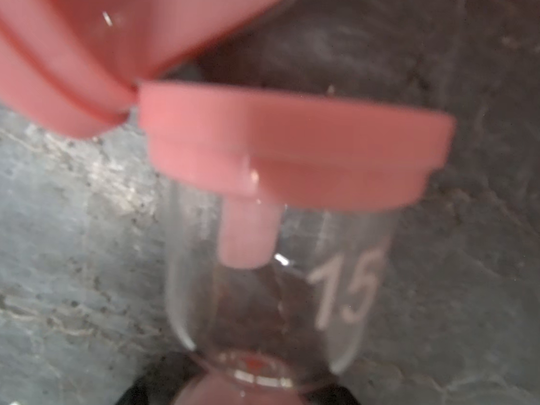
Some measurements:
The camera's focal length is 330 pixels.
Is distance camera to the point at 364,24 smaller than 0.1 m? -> yes
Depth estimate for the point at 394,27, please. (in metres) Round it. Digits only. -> 0.07
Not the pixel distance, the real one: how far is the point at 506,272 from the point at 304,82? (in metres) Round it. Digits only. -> 0.07
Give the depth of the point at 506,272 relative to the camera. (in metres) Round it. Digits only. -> 0.09
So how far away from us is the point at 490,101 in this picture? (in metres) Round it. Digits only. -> 0.08
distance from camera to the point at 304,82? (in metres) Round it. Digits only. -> 0.07
